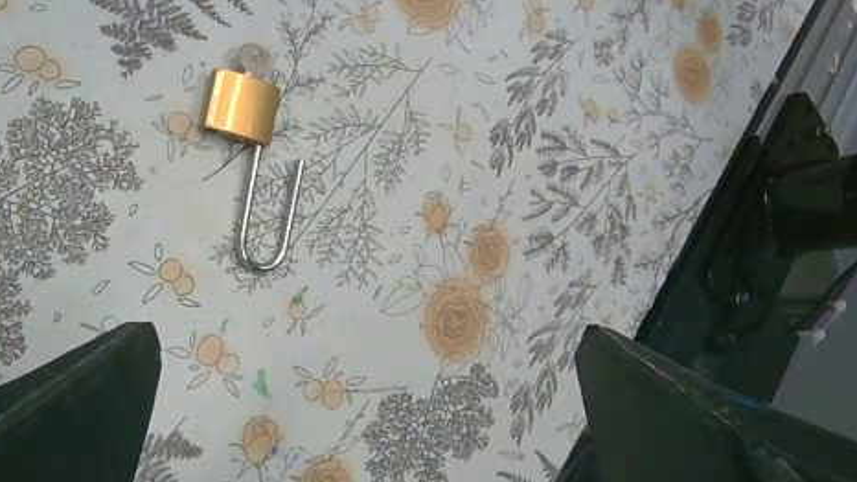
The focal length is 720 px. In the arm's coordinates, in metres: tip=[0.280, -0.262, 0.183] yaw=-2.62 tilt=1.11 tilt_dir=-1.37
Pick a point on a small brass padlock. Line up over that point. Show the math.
Small brass padlock: at (245, 102)
Going straight down, the gripper lands at: (156, 348)
Gap right in the image ≈ 0.028 m
Gap up in the image ≈ 0.101 m
Image right, in the arm's axes = (cos(yaw), sin(yaw)) = (cos(-2.62), sin(-2.62)) = (-0.867, -0.498)
Image up, in the arm's axes = (-sin(yaw), cos(yaw)) = (0.498, -0.867)
Move = gap right · image right + gap up · image up = 0.028 · (-0.867, -0.498) + 0.101 · (0.498, -0.867) = (0.026, -0.102) m
Target = tip + move = (0.280, -0.262) + (0.026, -0.102) = (0.306, -0.364) m
Distance to move = √(0.026² + (-0.102)²) = 0.105 m
Lined up to begin with (within 0.02 m)? 0.105 ≥ 0.02, so no
